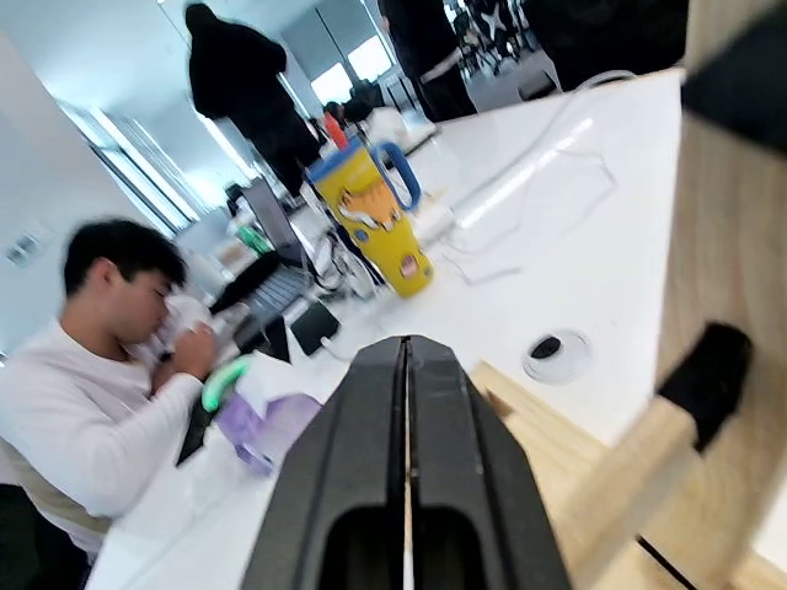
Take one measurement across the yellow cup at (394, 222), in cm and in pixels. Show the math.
True span ≈ 21.1 cm
Edge pixels: (344, 149), (432, 276)
Span in the image = √((432 - 344)² + (276 - 149)²) = 155 px
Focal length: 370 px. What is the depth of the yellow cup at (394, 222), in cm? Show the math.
Depth = focal length · true span / span in the image = 370 · 21.1 / 155 = 50.4 cm
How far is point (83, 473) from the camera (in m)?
0.57
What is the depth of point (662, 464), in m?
0.10
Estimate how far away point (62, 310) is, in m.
0.81
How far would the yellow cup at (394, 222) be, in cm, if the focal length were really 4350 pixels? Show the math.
Depth = focal length · true span / span in the image = 4350 · 21.1 / 155 = 592.2 cm
